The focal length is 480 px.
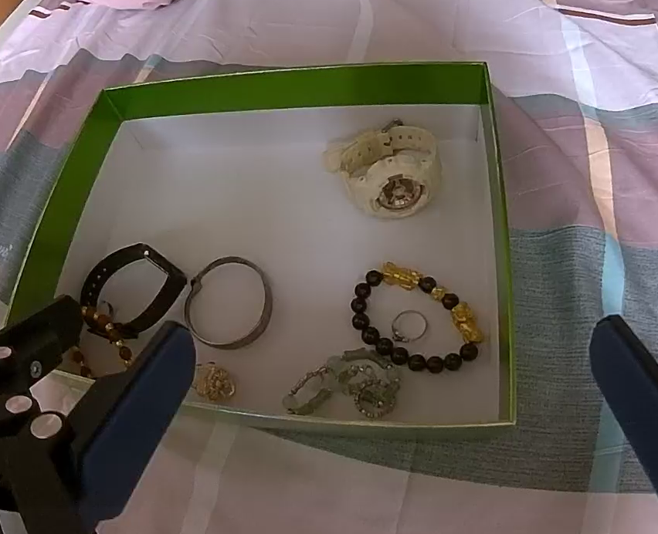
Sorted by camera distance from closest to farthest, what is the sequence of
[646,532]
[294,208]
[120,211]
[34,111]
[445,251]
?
[646,532]
[445,251]
[294,208]
[120,211]
[34,111]

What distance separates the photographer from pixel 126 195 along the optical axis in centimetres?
34.0

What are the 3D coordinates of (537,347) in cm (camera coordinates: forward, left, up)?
(23.7, -11.0, -4.7)

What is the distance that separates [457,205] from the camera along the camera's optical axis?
0.937 ft

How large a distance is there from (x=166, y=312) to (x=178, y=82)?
0.485ft

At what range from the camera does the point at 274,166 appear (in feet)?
1.071

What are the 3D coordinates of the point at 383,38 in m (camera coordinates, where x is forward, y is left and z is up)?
(0.370, -0.043, 0.193)

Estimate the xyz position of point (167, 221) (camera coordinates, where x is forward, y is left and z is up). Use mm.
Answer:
(323, 115, 29)

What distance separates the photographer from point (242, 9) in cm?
43.3

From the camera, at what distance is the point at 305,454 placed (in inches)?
9.49

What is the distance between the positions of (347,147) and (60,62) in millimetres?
404

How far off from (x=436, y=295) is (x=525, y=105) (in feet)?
0.530

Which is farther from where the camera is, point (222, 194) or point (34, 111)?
point (34, 111)

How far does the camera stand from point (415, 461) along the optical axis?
9.00 inches

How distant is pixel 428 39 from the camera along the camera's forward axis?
35.8 cm

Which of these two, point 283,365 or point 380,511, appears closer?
point 380,511

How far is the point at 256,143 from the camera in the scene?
1.092 ft

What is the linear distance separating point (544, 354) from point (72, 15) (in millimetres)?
666

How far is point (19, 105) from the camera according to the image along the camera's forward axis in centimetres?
44.3

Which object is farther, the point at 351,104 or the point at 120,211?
the point at 120,211

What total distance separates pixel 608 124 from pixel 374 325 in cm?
21.6

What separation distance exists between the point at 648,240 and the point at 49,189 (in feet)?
1.482

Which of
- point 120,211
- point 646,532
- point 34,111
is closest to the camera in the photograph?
point 646,532
